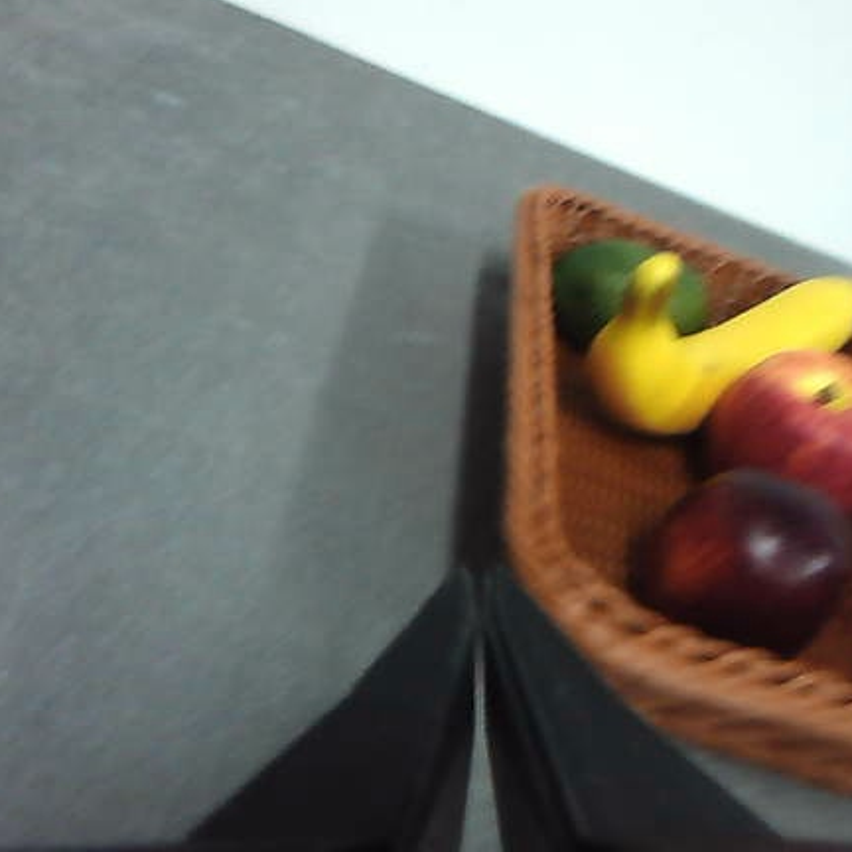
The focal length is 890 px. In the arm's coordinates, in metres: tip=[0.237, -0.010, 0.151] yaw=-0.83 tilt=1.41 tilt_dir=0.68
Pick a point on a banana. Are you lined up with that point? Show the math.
Banana: pixel (655, 379)
Going straight down, the gripper lands: below the picture
Offset right in the picture ≈ 0.096 m
Offset up in the picture ≈ 0.212 m
Picture right, in the arm's axes = (cos(yaw), sin(yaw)) = (cos(-0.83), sin(-0.83)) = (0.675, -0.738)
Picture up, in the arm's axes = (-sin(yaw), cos(yaw)) = (0.738, 0.675)
Move = offset right × picture right + offset up × picture up = 0.096 × (0.675, -0.738) + 0.212 × (0.738, 0.675) = (0.221, 0.072) m
New position = tip + move = (0.237, -0.010) + (0.221, 0.072) = (0.458, 0.062) m
Distance to move = √(0.221² + 0.072²) = 0.232 m
Lined up (within 0.02 m)? 0.232 ≥ 0.02, so no
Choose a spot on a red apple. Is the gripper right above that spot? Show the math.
Red apple: pixel (809, 417)
Going straight down, the gripper lands: below the picture
Offset right in the picture ≈ 0.150 m
Offset up in the picture ≈ 0.195 m
Picture right, in the arm's axes = (cos(yaw), sin(yaw)) = (cos(-0.83), sin(-0.83)) = (0.675, -0.738)
Picture up, in the arm's axes = (-sin(yaw), cos(yaw)) = (0.738, 0.675)
Move = offset right × picture right + offset up × picture up = 0.150 × (0.675, -0.738) + 0.195 × (0.738, 0.675) = (0.245, 0.021) m
New position = tip + move = (0.237, -0.010) + (0.245, 0.021) = (0.482, 0.011) m
Distance to move = √(0.245² + 0.021²) = 0.246 m
Lined up (within 0.02 m)? 0.246 ≥ 0.02, so no
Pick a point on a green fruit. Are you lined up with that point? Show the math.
Green fruit: pixel (594, 271)
Going straight down, the gripper lands: below the picture
Offset right in the picture ≈ 0.077 m
Offset up in the picture ≈ 0.293 m
Picture right, in the arm's axes = (cos(yaw), sin(yaw)) = (cos(-0.83), sin(-0.83)) = (0.675, -0.738)
Picture up, in the arm's axes = (-sin(yaw), cos(yaw)) = (0.738, 0.675)
Move = offset right × picture right + offset up × picture up = 0.077 × (0.675, -0.738) + 0.293 × (0.738, 0.675) = (0.268, 0.141) m
New position = tip + move = (0.237, -0.010) + (0.268, 0.141) = (0.505, 0.131) m
Distance to move = √(0.268² + 0.141²) = 0.303 m
Lined up (within 0.02 m)? 0.303 ≥ 0.02, so no
